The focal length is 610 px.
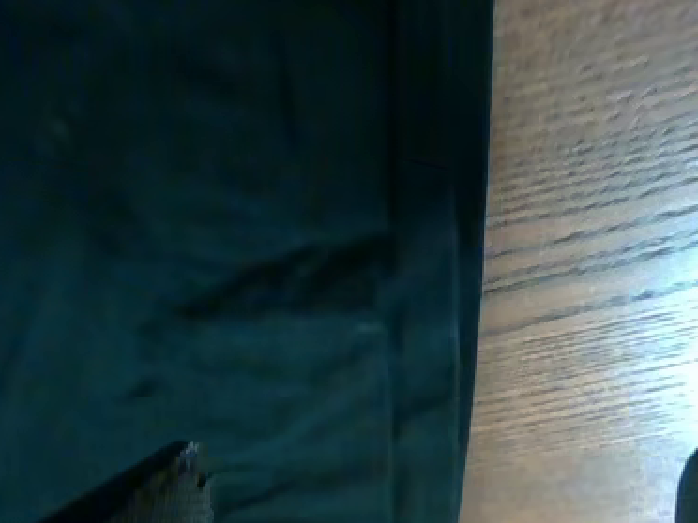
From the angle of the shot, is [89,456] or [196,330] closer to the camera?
[196,330]

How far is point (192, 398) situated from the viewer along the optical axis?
6.51 inches

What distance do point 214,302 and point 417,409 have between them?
0.184ft

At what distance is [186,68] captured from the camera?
0.431ft

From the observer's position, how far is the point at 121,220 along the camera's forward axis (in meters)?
0.150

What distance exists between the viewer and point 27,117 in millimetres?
144

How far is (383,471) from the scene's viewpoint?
6.46 inches

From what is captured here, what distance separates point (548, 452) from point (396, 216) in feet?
0.251

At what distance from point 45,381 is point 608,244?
14.6 centimetres

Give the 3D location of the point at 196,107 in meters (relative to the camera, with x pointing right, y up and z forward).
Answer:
(-0.032, 0.033, 0.135)

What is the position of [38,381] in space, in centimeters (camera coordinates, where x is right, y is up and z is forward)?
(-8.0, -3.1, 17.2)

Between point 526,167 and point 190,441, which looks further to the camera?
point 190,441

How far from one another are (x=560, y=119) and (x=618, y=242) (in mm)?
31

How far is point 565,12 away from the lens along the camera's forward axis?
112mm

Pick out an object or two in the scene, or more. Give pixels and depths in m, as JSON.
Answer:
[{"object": "shorts", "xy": [130, 199], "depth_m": 0.147}]

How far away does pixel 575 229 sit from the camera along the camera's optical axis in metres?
0.129

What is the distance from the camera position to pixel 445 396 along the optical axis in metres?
0.151

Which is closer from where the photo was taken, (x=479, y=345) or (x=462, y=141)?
(x=462, y=141)
